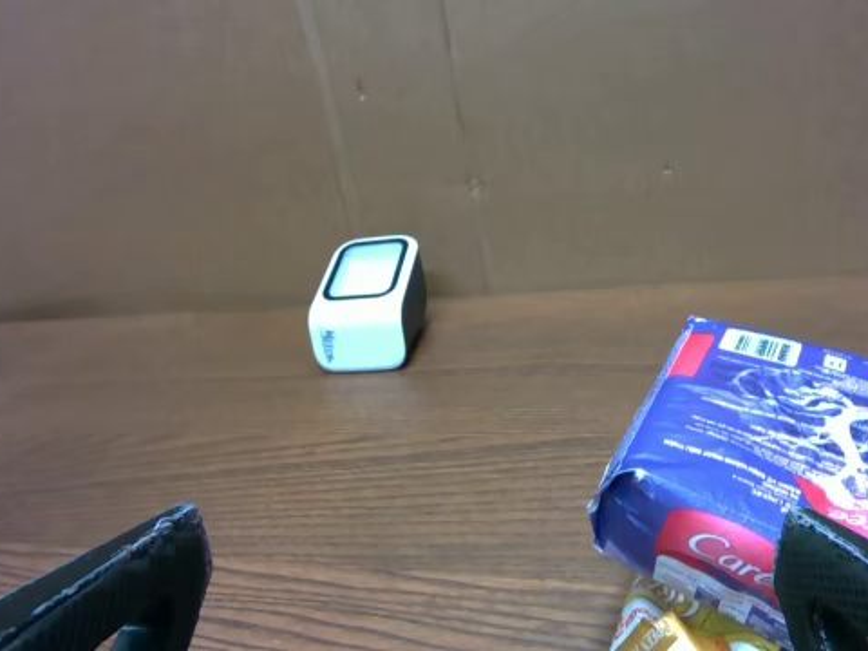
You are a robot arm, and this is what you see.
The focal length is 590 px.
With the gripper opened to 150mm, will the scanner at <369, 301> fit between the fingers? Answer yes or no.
yes

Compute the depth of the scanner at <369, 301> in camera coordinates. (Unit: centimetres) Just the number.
52.6

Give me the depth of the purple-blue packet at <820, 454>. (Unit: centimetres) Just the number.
21.1

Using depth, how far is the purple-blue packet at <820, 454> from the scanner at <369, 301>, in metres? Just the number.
0.394

